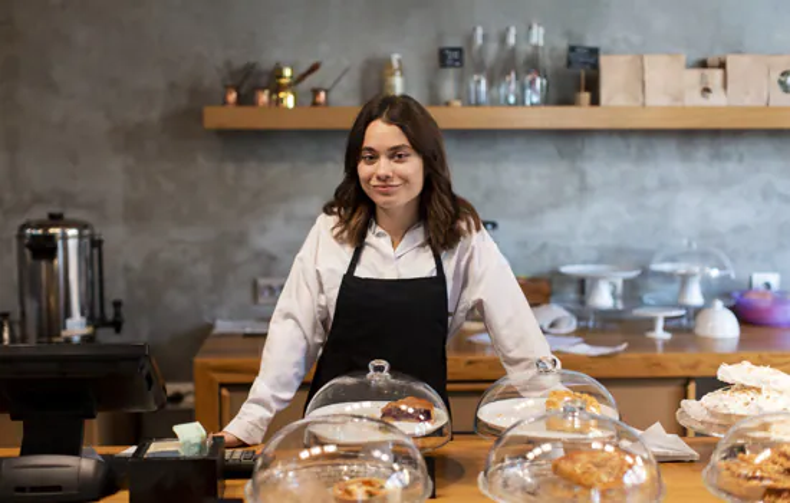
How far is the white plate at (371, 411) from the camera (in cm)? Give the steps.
Opposite edges: (311, 411), (448, 423)
Actual size ≈ 25.9 cm
Size in the image = √((448 - 311)² + (423 - 411)²) = 138 px
Focal length ≈ 980 px
Depth = focal length · actual size / size in the image = 980 · 25.9 / 138 = 183.9 cm
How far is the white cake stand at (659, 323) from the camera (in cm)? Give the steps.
Opposite edges: (632, 310), (686, 313)
Actual size ≈ 20.5 cm
Size in the image = √((686 - 632)² + (313 - 310)²) = 54 px
Depth = focal length · actual size / size in the image = 980 · 20.5 / 54 = 372.0 cm
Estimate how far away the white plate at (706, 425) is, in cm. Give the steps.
Opposite edges: (675, 415), (725, 433)
Actual size ≈ 10.8 cm
Size in the image = √((725 - 675)² + (433 - 415)²) = 53 px
Depth = focal length · actual size / size in the image = 980 · 10.8 / 53 = 199.7 cm
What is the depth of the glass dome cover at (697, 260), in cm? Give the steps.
Opposite edges: (650, 263), (734, 272)
Actual size ≈ 35.5 cm
Size in the image = √((734 - 650)² + (272 - 263)²) = 84 px
Depth = focal length · actual size / size in the image = 980 · 35.5 / 84 = 414.2 cm
